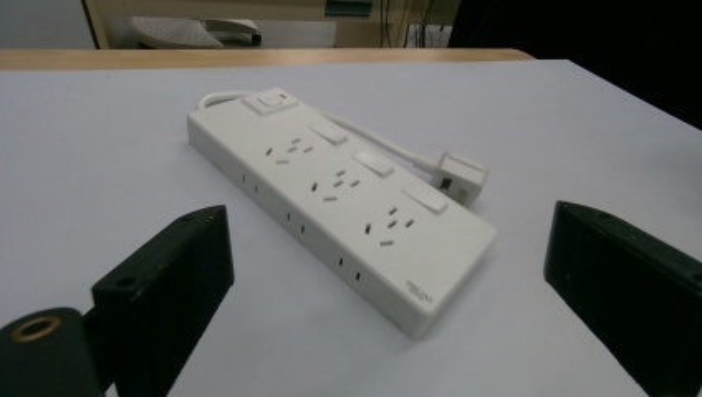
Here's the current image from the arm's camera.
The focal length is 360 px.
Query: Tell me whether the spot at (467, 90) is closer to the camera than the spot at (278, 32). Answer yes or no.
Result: yes
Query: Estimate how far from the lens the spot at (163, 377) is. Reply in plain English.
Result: From where the picture was taken, the spot at (163, 377) is about 7 cm away.
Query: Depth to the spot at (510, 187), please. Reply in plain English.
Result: Measured from the camera, the spot at (510, 187) is 30 cm away.
